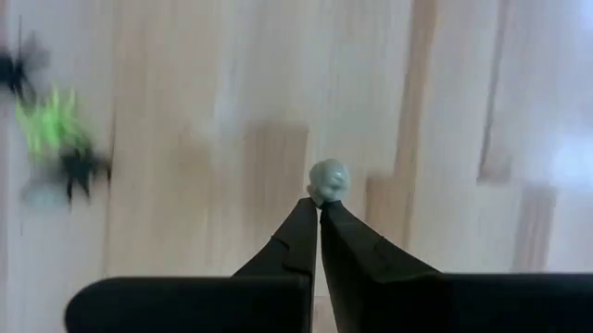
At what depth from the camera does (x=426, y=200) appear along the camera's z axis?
0.486 ft

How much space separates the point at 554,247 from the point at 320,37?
16.1cm

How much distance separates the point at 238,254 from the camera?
0.473ft

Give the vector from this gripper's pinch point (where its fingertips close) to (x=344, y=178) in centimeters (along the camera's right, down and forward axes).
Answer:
(1.3, -1.3, 3.0)

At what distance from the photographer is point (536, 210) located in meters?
0.153

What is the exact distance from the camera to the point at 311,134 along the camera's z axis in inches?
5.56

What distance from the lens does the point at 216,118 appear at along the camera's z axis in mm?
138

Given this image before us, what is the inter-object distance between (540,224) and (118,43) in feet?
0.730

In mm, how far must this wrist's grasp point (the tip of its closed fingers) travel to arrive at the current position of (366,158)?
48

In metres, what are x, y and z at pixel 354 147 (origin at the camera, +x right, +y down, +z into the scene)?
(0.029, -0.008, 0.143)

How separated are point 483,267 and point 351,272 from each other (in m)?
0.122

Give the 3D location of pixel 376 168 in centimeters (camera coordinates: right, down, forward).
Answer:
(4.0, 0.2, 14.5)

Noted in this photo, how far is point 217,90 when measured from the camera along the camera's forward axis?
0.136 meters

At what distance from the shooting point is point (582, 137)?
0.495 feet

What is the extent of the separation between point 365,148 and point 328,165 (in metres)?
0.020

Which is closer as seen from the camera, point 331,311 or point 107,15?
point 107,15

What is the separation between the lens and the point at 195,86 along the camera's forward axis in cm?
13.6

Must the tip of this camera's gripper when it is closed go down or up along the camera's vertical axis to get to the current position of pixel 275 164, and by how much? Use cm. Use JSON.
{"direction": "up", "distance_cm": 1.9}

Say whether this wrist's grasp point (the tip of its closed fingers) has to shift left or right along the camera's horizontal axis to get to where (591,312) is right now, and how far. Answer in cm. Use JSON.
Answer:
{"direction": "right", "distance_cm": 2.5}

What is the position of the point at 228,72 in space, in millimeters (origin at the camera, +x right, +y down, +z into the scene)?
(-30, -42, 136)

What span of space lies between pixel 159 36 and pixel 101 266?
11.0 cm

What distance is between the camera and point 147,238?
0.461 ft

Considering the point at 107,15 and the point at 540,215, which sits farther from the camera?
the point at 540,215

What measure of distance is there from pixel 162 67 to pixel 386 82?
10.3cm
